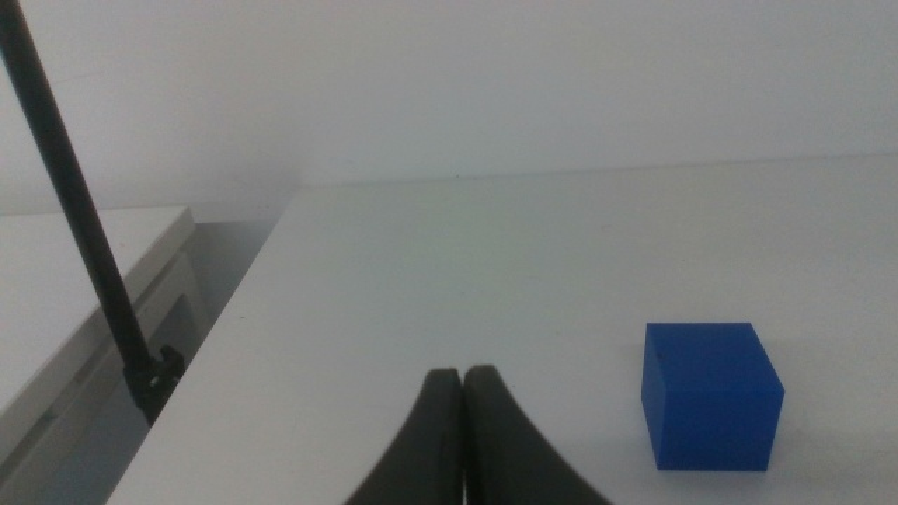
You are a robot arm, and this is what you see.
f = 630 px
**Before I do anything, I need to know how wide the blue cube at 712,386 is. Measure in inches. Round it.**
3

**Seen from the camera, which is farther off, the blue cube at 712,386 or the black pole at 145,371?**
black pole

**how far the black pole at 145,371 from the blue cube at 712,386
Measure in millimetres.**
385

